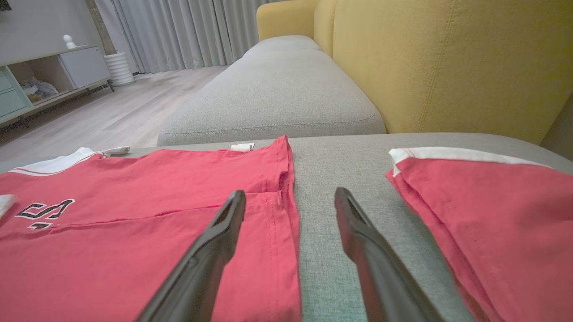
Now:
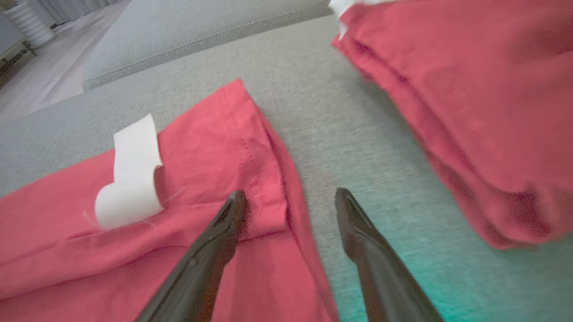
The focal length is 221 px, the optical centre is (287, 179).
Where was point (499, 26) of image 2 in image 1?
[513, 196]
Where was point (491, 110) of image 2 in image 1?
[505, 261]
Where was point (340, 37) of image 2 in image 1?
[393, 175]
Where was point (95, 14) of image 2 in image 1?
[172, 74]
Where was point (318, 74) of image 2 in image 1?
[369, 190]
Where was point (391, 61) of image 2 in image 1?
[433, 208]
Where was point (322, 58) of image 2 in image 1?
[371, 177]
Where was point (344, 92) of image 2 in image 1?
[389, 210]
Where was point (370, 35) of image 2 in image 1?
[417, 182]
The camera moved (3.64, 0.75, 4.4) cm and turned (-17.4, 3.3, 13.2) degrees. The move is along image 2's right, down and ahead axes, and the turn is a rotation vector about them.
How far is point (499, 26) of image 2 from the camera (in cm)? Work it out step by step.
Match in image 1: (513, 196)
Lens distortion: too large to triangulate
Estimated depth ≈ 10.1 cm
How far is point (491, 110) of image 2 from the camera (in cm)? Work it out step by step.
Match in image 1: (505, 261)
Lens distortion: too large to triangulate
Estimated depth ≈ 8.4 cm
